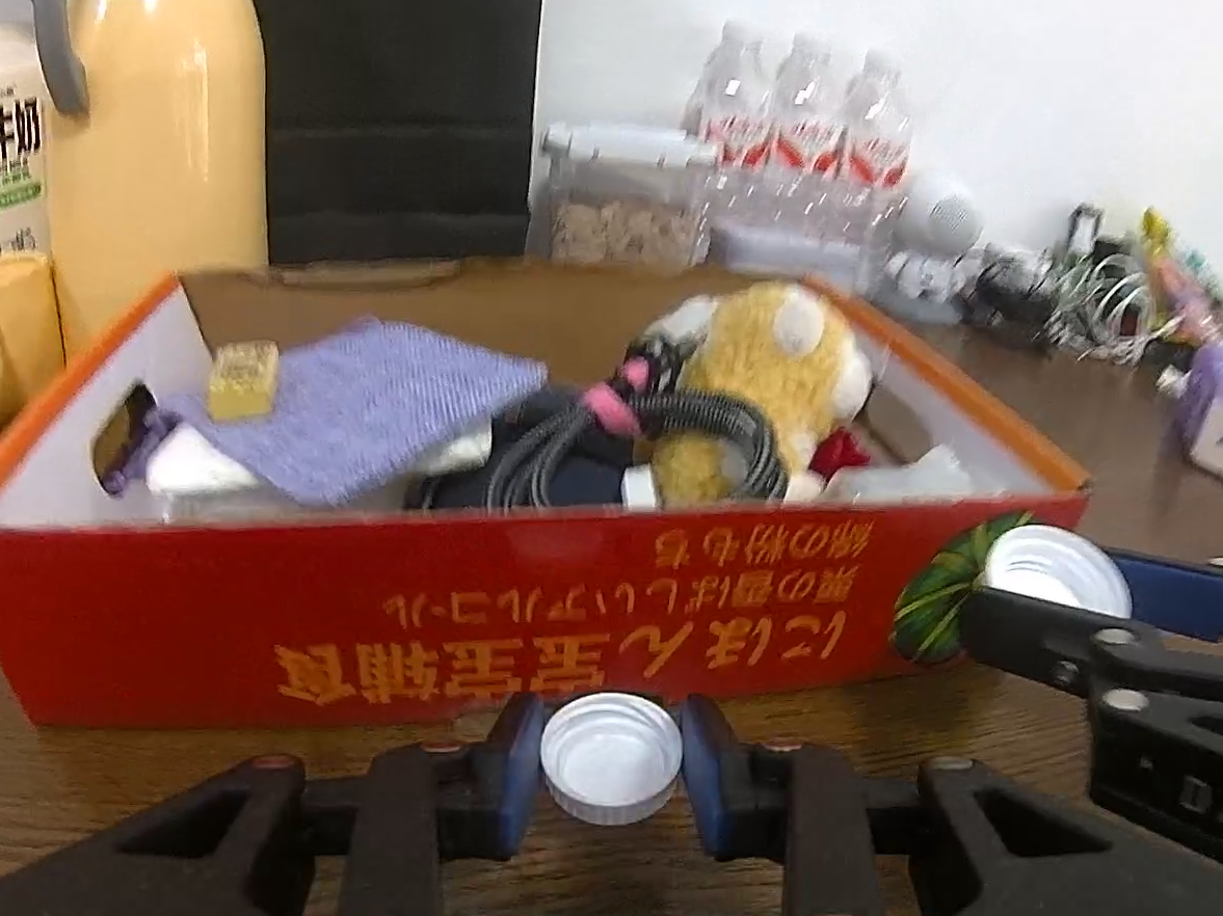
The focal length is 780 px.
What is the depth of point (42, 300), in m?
0.332
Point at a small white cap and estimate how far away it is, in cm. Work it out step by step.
Position in the image: (610, 753)
Endpoints: (610, 693), (610, 825)
Span in pixels = 825 - 693 = 132 px
Actual span: about 2.3 cm
Depth = focal length * actual span / span in pixels = 780 * 2.3 / 132 = 13.6 cm
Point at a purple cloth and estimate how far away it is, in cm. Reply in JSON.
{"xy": [368, 397], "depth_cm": 23.7}
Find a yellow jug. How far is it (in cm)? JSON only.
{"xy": [154, 69], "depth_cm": 29.5}
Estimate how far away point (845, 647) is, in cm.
21.9
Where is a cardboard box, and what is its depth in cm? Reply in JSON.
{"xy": [113, 617], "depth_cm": 15.9}
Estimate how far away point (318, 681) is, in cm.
18.3
